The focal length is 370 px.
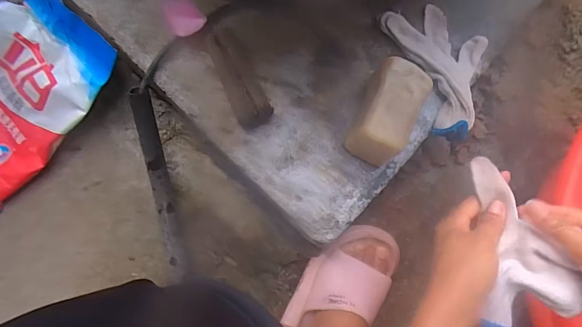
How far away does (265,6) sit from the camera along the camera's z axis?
0.486 metres

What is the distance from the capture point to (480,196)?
13.41 inches

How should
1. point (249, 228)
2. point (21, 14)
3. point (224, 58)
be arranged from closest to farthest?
point (224, 58)
point (249, 228)
point (21, 14)

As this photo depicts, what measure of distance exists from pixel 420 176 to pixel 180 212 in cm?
35.8

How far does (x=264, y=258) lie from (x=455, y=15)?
16.93 inches

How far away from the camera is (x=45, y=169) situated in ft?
1.807

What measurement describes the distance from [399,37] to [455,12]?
0.101 m

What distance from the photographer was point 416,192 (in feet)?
1.772

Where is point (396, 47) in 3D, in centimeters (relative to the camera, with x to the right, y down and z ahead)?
(13.8, -15.2, 48.3)

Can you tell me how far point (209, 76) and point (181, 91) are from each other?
40mm

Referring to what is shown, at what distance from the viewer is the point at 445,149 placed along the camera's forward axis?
1.777 ft

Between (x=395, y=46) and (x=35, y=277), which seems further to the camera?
(x=35, y=277)

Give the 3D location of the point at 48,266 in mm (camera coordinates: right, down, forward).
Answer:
(-397, 169, 601)

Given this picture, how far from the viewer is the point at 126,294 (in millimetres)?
160

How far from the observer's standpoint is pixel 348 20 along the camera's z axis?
0.489m

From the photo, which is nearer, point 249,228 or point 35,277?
point 249,228

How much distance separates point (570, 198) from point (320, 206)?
0.927 feet

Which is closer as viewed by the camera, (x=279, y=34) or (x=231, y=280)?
(x=279, y=34)

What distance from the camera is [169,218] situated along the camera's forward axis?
0.519 m

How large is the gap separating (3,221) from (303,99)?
482mm

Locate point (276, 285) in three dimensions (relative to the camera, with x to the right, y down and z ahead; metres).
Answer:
(-0.021, 0.180, 0.544)

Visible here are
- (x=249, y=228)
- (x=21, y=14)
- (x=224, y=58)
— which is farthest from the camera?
(x=21, y=14)

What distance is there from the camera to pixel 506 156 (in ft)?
1.938
